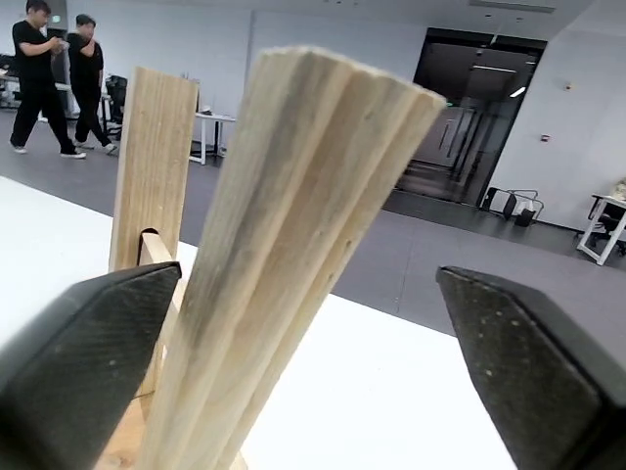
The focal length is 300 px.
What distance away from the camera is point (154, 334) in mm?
88

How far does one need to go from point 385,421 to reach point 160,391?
7.92 inches

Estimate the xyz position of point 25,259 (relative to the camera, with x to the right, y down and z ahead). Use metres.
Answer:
(-0.360, 0.010, 0.371)

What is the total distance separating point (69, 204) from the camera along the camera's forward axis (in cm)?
55.4

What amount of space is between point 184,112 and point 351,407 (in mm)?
257

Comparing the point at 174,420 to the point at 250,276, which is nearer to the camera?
the point at 250,276

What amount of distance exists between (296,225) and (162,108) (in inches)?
5.38

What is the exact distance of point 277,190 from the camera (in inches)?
2.85

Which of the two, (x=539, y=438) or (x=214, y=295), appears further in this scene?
(x=214, y=295)

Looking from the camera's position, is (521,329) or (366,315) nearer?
(521,329)

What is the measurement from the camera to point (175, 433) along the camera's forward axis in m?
0.11

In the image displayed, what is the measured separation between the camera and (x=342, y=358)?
0.31 metres

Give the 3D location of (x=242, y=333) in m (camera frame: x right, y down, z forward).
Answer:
(-0.020, 0.024, 0.087)

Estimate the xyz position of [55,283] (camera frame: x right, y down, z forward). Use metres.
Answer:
(-0.296, 0.036, 0.342)

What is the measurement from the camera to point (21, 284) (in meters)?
0.33

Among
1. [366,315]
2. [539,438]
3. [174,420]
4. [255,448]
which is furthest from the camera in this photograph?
[366,315]

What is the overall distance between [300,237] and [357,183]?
0.02m

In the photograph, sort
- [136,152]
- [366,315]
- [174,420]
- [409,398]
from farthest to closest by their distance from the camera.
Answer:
[366,315] → [409,398] → [136,152] → [174,420]

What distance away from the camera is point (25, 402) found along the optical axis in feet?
0.16

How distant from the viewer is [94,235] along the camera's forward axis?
46.2 cm

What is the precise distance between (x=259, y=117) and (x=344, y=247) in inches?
1.58

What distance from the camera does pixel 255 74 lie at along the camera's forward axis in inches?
3.04
